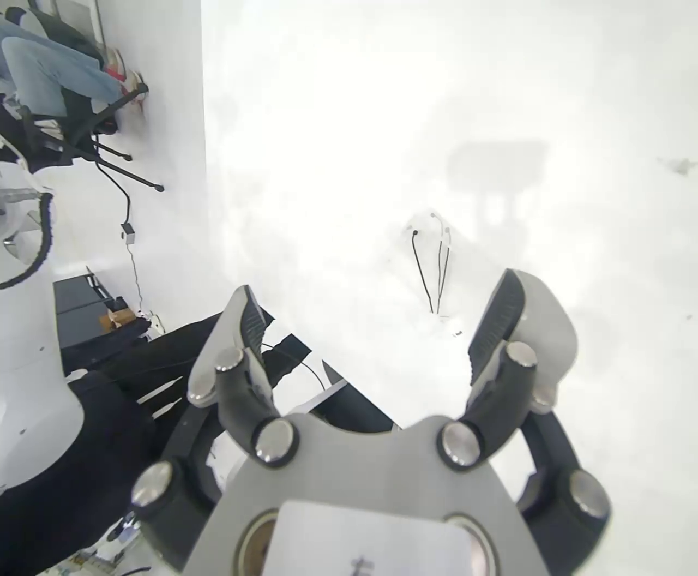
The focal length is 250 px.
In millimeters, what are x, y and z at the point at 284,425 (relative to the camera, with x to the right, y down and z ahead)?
(-21, 38, 59)

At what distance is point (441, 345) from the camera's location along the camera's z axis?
286mm

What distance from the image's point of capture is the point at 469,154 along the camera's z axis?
0.209m

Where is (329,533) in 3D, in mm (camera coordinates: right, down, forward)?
(-8, 49, 45)

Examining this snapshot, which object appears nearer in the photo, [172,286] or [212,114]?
[212,114]

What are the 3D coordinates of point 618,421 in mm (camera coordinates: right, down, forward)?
(220, 135, 216)

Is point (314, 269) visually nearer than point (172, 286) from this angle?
Yes

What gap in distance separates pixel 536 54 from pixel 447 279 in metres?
0.185

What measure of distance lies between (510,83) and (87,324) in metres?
5.153

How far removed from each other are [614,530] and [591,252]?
30.1cm

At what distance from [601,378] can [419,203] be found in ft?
0.738

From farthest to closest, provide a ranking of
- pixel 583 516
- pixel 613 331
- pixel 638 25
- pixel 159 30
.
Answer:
pixel 159 30
pixel 613 331
pixel 638 25
pixel 583 516

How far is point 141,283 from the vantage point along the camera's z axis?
9.187 ft

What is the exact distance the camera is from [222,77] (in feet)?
1.062

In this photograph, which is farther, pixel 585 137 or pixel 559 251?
pixel 559 251

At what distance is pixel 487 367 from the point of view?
0.248 feet

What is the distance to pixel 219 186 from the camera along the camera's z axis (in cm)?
40.9

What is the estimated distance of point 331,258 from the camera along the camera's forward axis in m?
0.331

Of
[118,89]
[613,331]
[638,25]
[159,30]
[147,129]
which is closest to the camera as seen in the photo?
[638,25]

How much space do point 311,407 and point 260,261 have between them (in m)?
0.340

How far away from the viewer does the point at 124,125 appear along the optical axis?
1876 mm

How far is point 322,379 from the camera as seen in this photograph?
1454 mm

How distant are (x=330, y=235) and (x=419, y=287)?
0.132 meters
